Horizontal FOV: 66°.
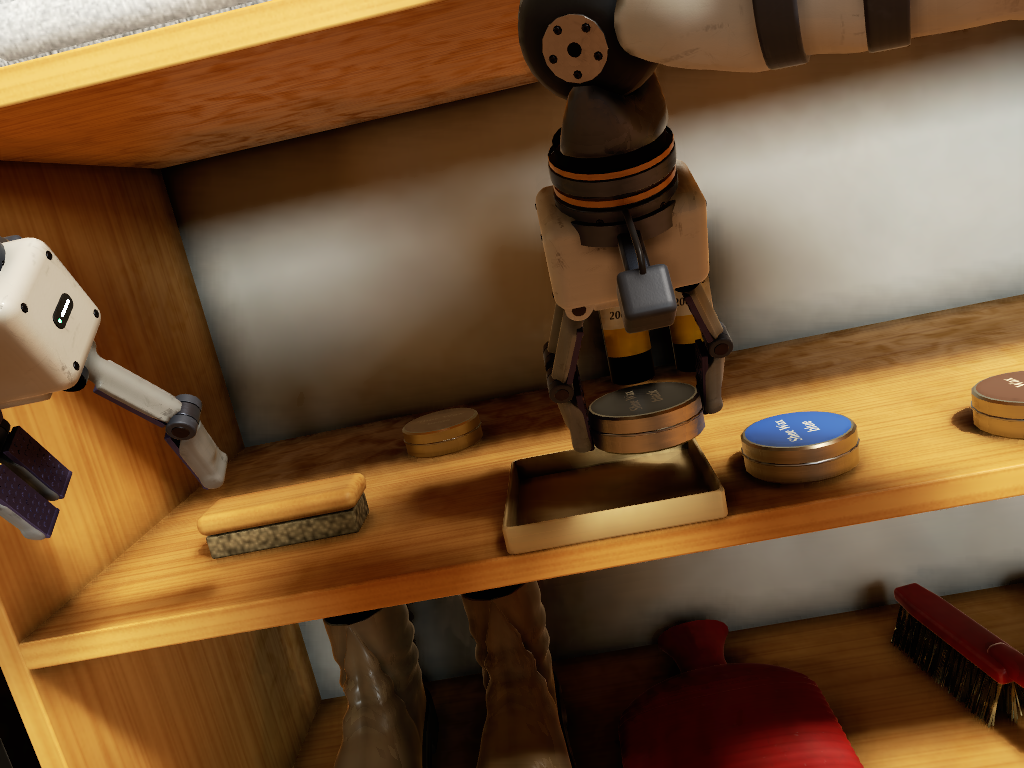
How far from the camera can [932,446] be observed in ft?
1.655

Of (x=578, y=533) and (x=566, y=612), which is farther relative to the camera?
(x=566, y=612)

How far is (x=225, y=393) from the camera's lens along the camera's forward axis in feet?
2.863

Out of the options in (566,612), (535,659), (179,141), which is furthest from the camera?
(566,612)

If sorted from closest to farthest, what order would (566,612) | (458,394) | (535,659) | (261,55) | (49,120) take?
(261,55), (49,120), (535,659), (458,394), (566,612)

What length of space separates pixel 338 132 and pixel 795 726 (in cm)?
70.8

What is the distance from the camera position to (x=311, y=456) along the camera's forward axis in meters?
0.797

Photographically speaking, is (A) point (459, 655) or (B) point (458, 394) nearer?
(B) point (458, 394)

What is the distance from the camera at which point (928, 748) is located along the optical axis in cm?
69.6

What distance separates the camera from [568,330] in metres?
0.443

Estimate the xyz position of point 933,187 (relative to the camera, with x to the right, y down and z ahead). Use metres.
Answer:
(0.426, -0.199, 0.802)

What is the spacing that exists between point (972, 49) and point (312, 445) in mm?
768

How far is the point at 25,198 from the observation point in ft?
1.972

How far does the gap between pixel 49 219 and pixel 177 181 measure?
22.0 cm

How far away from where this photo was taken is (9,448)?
42.4cm

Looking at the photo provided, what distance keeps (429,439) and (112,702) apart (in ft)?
1.024

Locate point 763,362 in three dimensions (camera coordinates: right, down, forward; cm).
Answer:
(24.7, -2.1, 78.0)

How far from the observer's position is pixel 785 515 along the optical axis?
0.468m

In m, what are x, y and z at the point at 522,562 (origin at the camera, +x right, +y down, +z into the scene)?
(0.006, 0.108, 0.481)

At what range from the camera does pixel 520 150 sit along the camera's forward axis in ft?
2.653

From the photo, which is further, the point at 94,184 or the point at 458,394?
the point at 458,394

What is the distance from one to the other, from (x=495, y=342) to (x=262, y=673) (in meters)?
0.425

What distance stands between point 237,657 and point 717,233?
646 mm
